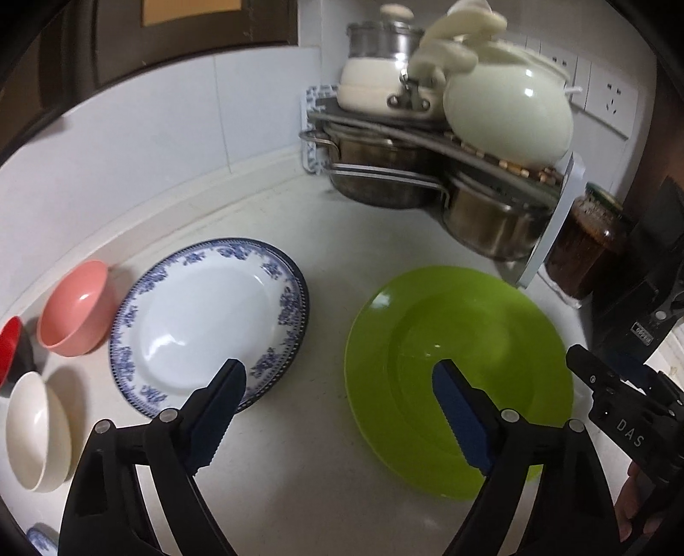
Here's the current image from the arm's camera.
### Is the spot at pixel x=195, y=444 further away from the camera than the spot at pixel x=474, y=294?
No

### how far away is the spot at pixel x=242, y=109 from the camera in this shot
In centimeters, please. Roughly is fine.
30 centimeters

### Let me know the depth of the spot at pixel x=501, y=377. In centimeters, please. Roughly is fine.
19 centimeters

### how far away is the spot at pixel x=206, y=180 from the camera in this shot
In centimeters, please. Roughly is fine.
33 centimeters

